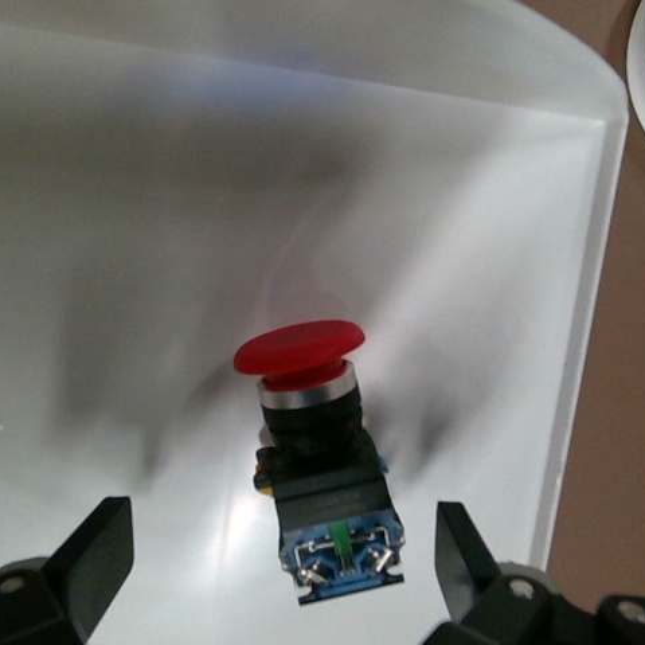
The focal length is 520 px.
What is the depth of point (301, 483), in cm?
14.7
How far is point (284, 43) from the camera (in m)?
0.153
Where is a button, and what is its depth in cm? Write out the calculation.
Location: (309, 445)
Edge pixels: (291, 325), (347, 594)
Span in the image = sqrt((347 - 291)**2 + (594 - 325)**2) = 275 px
Physical span ~ 8.1 cm
Distance = focal length * physical span / span in the image = 520 * 8.1 / 275 = 15.3 cm
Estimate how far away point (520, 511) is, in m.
0.181
